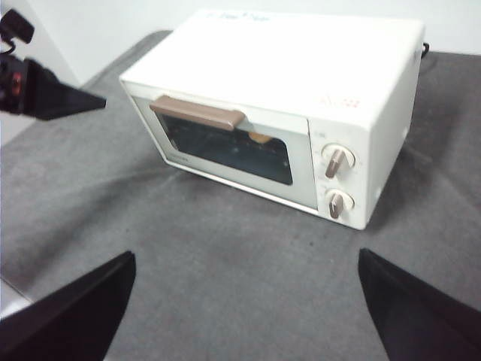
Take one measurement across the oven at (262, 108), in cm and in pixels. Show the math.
Real size ≈ 27.4 cm
Endpoints: (235, 187), (295, 15)
Size in pixels = √((295 − 235)² + (187 − 15)²) = 182 px
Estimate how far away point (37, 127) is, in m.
0.85
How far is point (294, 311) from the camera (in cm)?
42.2
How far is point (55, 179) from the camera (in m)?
0.70
